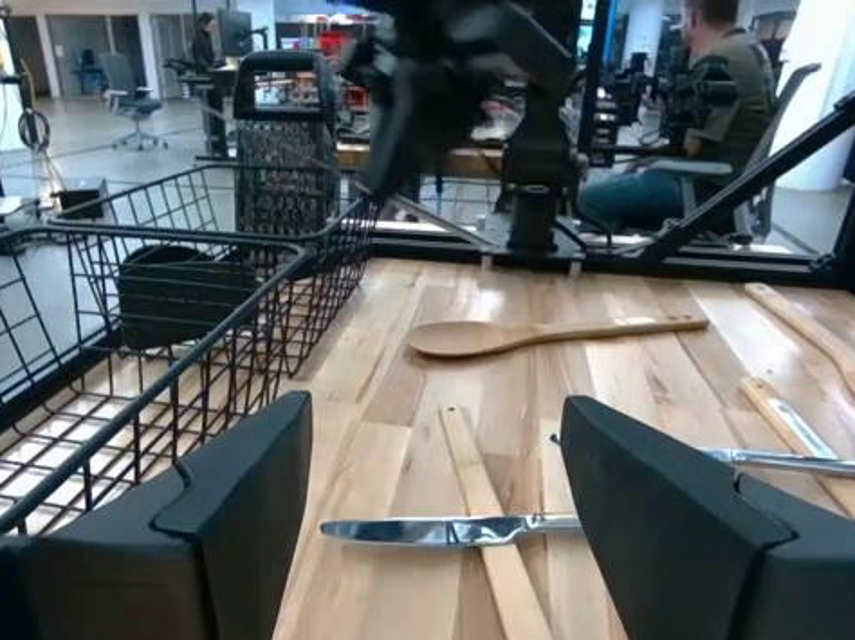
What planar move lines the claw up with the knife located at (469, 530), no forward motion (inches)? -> 1.3 inches right, then 6.0 inches down
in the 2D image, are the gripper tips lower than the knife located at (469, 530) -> no
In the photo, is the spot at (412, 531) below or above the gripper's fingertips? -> below
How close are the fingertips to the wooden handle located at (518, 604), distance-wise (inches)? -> 7.9 inches
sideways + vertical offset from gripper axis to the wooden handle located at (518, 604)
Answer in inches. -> 2.0 inches right, then 6.2 inches down
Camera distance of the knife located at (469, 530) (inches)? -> 12.3 inches
